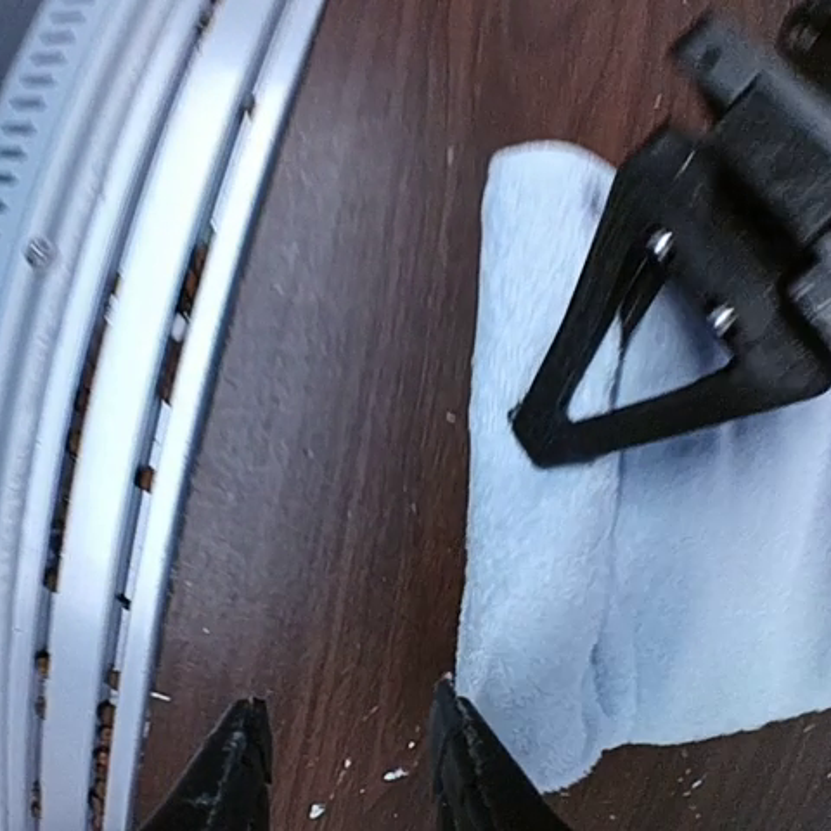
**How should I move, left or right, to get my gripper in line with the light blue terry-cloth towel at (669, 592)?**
To reach the light blue terry-cloth towel at (669, 592), the hand has to go right.

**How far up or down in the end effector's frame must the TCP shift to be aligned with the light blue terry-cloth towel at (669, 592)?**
The gripper's vertical error to the light blue terry-cloth towel at (669, 592), expressed in its own frame, is 29 mm down.

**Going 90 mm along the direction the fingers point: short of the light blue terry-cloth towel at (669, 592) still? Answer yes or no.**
No.

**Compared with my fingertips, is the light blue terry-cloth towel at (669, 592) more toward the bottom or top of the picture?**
The light blue terry-cloth towel at (669, 592) is closer to the top edge than the fingertips.

